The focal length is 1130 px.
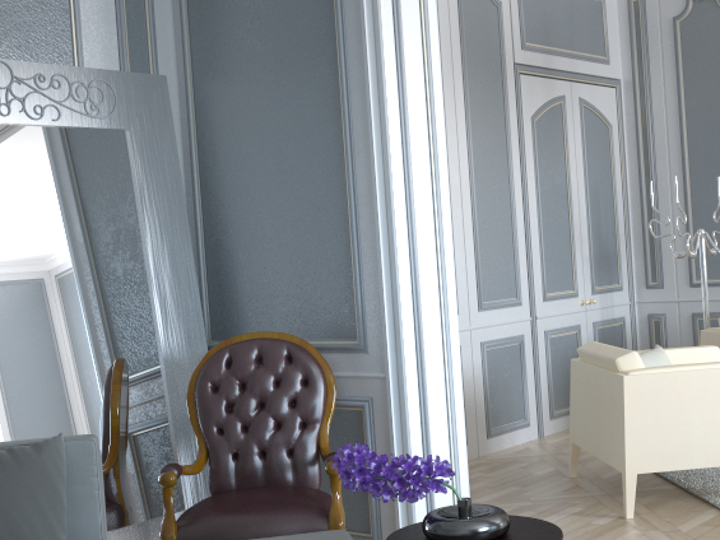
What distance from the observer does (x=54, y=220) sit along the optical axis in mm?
3800

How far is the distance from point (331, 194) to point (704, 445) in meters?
1.75

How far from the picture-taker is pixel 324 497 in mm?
3558

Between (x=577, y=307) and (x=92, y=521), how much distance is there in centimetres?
435

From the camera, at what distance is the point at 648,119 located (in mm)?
6998

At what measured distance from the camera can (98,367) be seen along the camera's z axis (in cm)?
384

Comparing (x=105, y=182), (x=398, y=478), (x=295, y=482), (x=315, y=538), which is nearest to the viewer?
(x=398, y=478)

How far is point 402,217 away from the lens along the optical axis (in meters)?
3.75

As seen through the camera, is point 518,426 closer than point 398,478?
No

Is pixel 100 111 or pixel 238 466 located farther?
pixel 100 111

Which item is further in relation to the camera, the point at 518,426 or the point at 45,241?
the point at 518,426

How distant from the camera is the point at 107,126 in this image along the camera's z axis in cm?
402

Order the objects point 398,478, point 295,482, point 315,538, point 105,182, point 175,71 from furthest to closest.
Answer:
point 175,71
point 105,182
point 295,482
point 315,538
point 398,478

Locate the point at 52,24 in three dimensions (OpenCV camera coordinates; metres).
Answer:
(-1.06, -0.85, 3.94)

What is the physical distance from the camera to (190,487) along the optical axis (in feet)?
13.2

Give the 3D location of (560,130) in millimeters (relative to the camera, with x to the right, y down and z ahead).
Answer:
(1160, -808, 6529)

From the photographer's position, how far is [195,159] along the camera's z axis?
4314 mm

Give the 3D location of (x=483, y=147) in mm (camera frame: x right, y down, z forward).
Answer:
(650, -646, 5930)

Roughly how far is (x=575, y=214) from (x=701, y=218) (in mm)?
833

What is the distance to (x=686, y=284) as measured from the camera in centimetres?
691

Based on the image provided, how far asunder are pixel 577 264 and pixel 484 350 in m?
1.10

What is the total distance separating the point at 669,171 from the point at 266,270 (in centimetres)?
367

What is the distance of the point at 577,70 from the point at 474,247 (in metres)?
1.55
